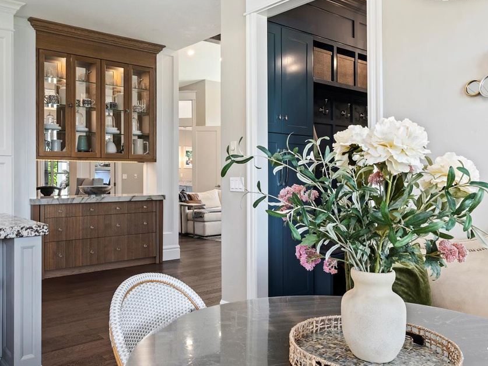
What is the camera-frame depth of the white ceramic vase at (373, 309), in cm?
87.0
